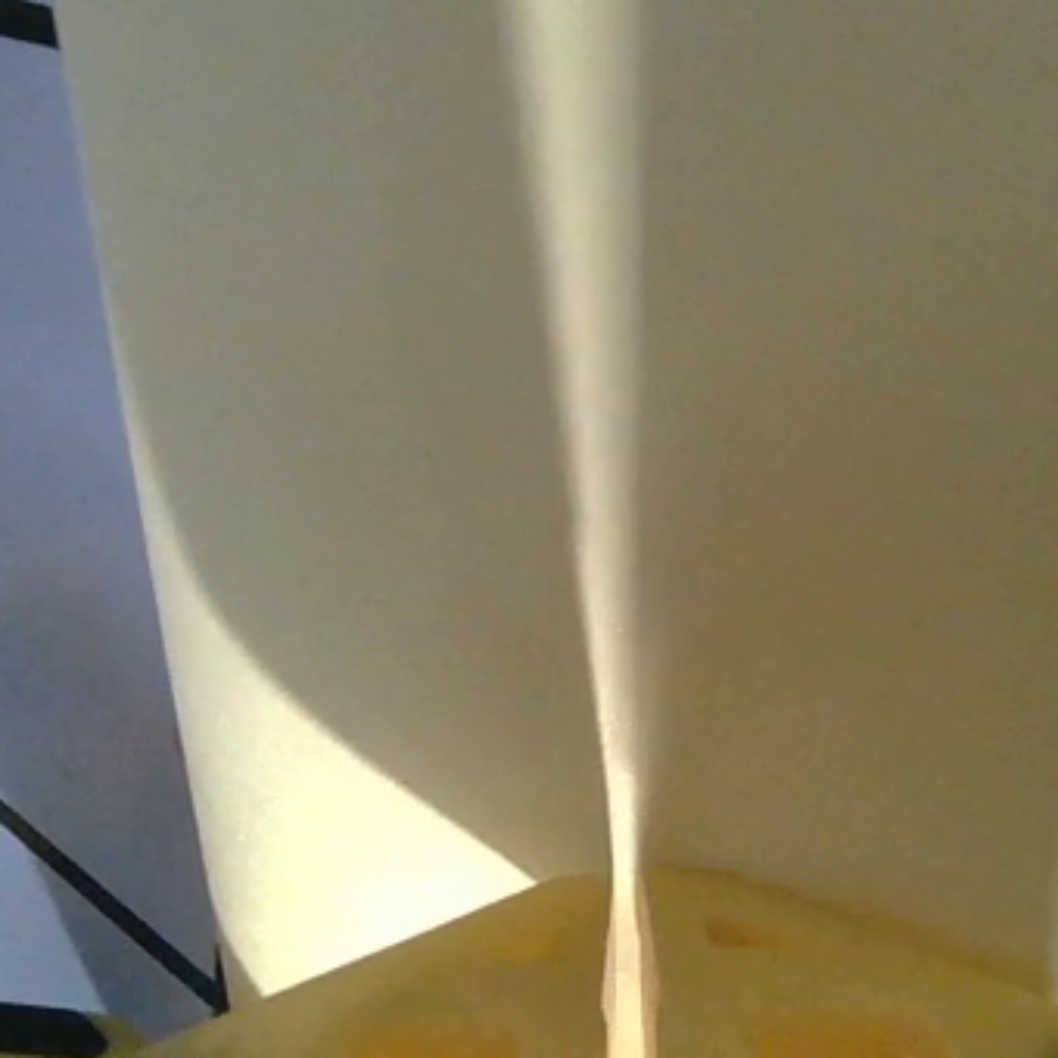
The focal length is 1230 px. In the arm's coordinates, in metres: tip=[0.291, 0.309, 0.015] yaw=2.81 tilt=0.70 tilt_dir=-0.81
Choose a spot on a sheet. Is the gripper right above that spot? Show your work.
Sheet: at (847, 406)
Where the gripper would land: (636, 927)
Gap right in the picture ≈ 0.020 m
Gap up in the picture ≈ 0.042 m
Picture right, in the arm's axes = (cos(yaw), sin(yaw)) = (cos(2.81), sin(2.81)) = (-0.946, 0.326)
Picture up, in the arm's axes = (-sin(yaw), cos(yaw)) = (-0.326, -0.946)
Move = gap right * picture right + gap up * picture up = 0.020 * (-0.946, 0.326) + 0.042 * (-0.326, -0.946) = (-0.033, -0.033) m
New position = tip + move = (0.291, 0.309) + (-0.033, -0.033) = (0.258, 0.276) m
Length of the move = sqrt((-0.033)^2 + (-0.033)^2) = 0.047 m
Lined up (within 0.02 m)? 0.047 >= 0.02, so no
